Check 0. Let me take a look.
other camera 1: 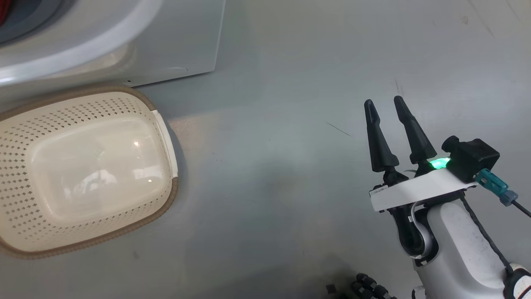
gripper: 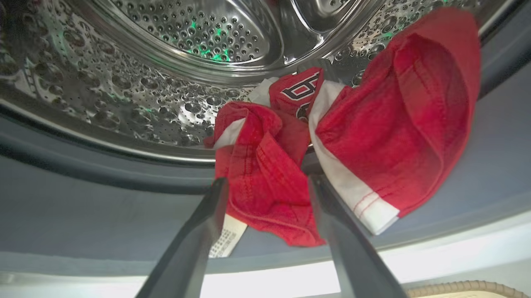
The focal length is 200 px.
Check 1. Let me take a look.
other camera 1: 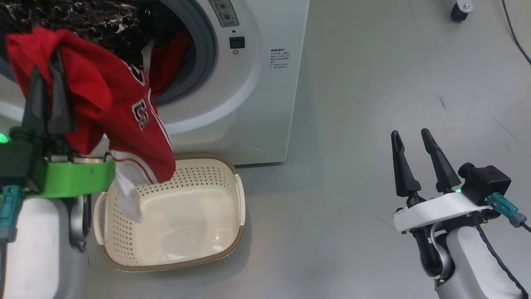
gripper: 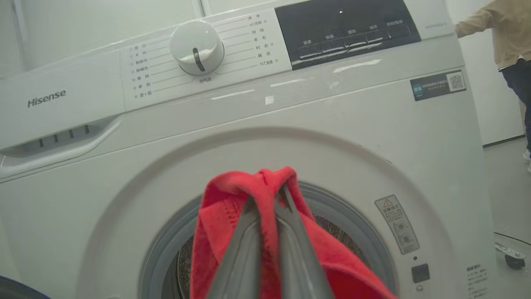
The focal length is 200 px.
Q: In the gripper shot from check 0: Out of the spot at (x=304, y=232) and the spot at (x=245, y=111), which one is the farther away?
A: spot at (x=245, y=111)
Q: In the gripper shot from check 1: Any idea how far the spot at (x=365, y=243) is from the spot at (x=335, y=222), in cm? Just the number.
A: 4.1
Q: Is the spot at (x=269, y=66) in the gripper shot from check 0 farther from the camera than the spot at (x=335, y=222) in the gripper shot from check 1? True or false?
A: True
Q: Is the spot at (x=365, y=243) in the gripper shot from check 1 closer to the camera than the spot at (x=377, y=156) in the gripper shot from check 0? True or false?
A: False
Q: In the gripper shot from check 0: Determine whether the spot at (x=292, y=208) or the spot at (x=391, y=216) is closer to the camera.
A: spot at (x=391, y=216)
